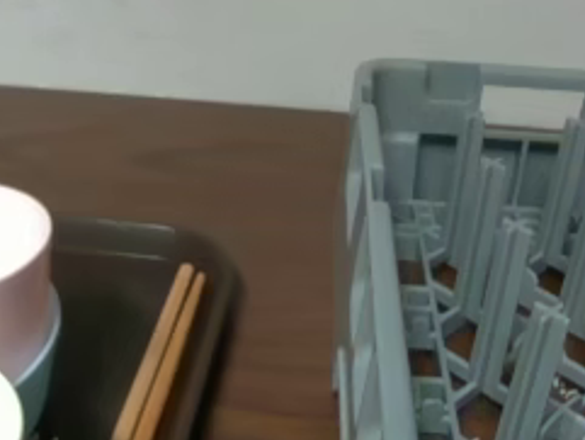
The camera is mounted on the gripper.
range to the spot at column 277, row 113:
0.606m
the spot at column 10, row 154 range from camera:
0.528m
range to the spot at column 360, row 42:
0.587m
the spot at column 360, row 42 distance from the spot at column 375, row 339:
0.397m
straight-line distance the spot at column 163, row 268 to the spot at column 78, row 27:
0.265m
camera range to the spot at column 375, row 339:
0.228m
